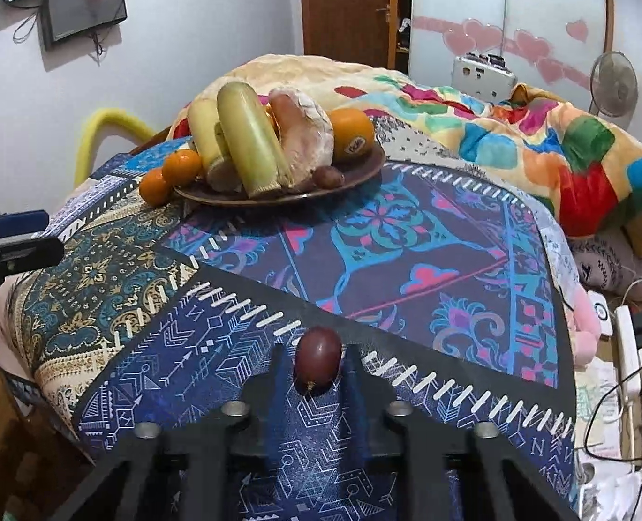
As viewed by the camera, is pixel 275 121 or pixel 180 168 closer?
pixel 180 168

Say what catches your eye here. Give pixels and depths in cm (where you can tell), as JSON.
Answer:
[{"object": "brown plate", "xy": [358, 174]}, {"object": "dark red grape", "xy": [317, 360], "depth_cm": 10.9}, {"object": "small dark fruit", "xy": [328, 175], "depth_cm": 19.3}, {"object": "power strip", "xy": [628, 348]}, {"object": "sticker", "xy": [356, 145], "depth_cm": 23.5}]

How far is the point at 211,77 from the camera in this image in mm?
1474

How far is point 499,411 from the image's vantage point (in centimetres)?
10.2

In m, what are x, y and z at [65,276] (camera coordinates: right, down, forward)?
(-0.210, 0.007, 0.169)

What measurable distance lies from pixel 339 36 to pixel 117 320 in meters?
2.824

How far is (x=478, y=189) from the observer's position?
0.239m

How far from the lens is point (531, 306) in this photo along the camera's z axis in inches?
5.65

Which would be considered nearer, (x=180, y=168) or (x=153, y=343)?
(x=153, y=343)

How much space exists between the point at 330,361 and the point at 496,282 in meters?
0.121

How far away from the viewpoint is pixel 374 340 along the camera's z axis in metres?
0.134

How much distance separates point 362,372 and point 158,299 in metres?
0.125

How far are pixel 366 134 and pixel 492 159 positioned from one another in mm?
343

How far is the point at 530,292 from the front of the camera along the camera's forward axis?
152 millimetres

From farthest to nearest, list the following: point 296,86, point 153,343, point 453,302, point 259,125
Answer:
point 296,86
point 259,125
point 453,302
point 153,343

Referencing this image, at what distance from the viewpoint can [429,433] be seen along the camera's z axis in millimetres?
63

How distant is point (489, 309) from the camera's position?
14.5 centimetres

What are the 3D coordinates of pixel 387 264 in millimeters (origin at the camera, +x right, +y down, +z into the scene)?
(40, 2, 173)
